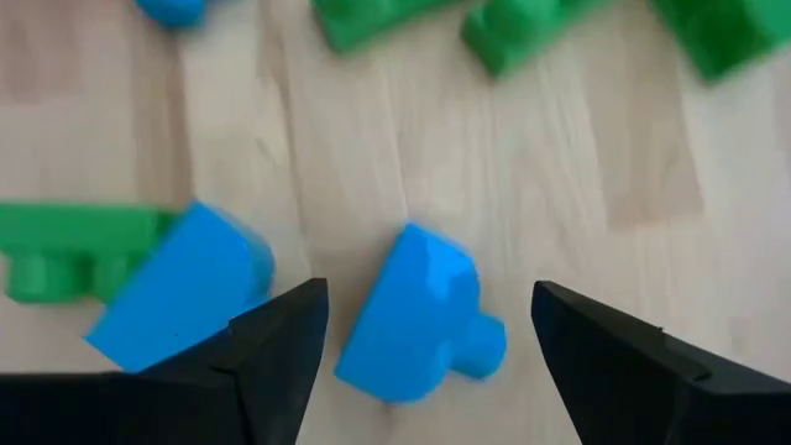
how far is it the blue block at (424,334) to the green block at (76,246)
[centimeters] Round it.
13cm.
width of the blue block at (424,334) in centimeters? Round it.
6cm.
